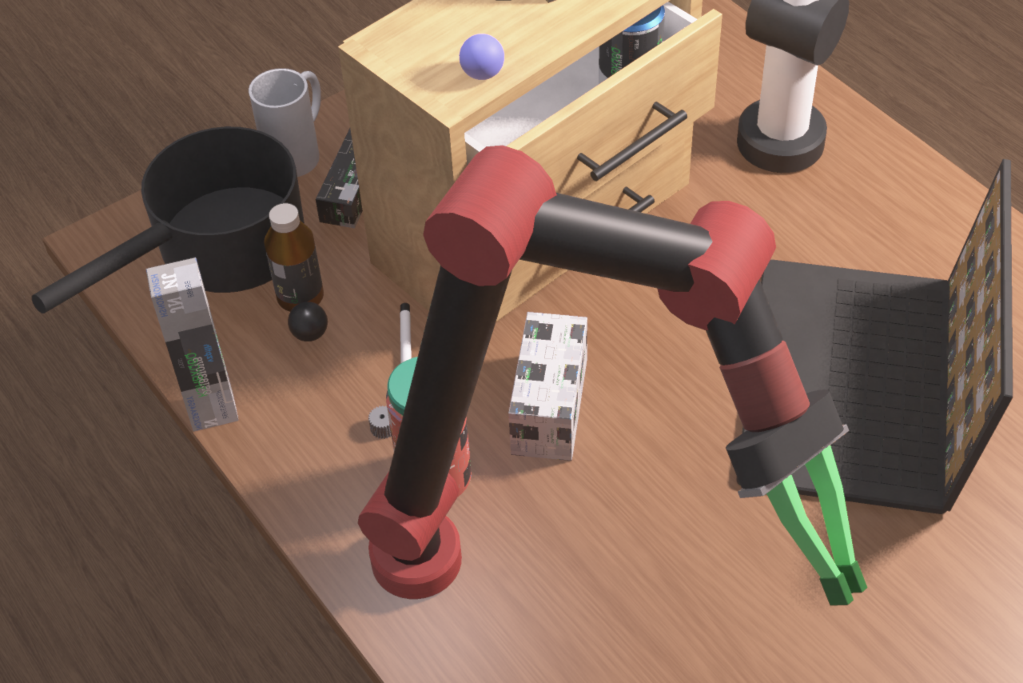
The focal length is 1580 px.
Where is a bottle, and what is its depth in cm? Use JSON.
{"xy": [292, 258], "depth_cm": 166.1}
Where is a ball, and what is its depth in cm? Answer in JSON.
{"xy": [308, 321], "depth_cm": 166.8}
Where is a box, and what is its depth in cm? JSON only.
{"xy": [548, 386], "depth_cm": 155.9}
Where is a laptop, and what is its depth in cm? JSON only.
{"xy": [906, 362], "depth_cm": 163.7}
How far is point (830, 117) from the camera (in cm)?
189.9
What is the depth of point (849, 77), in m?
3.363
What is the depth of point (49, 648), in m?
2.544
